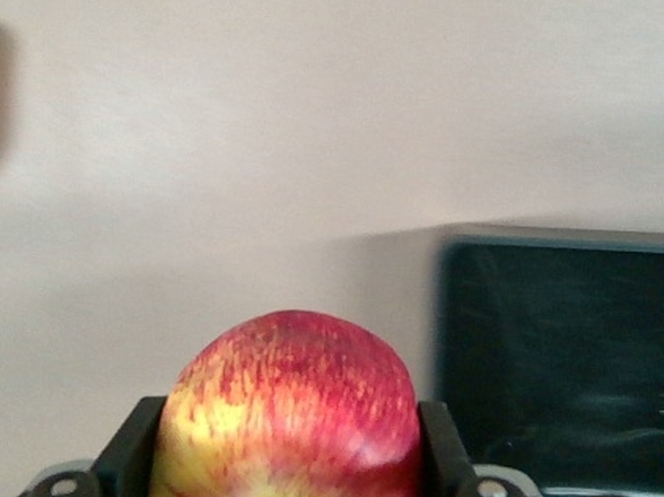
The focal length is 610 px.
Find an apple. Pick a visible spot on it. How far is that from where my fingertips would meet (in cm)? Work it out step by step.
Where the fingertips would meet: at (292, 446), depth ~ 16.4 cm
Apple: at (285, 475), depth ~ 12.6 cm
Ahead = object depth - fingertip depth = 12.6 - 16.4 = -3.8 cm
Right of the fingertips ~ 0.1 cm
Down from the fingertips ~ -0.8 cm
Total distance = sqrt(ahead**2 + right**2 + down**2) = sqrt((-3.8)**2 + 0.1**2 + (-0.8)**2) = 3.9 cm
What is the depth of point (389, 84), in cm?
37.7
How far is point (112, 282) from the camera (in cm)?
41.6
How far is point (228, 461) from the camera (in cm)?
12.6
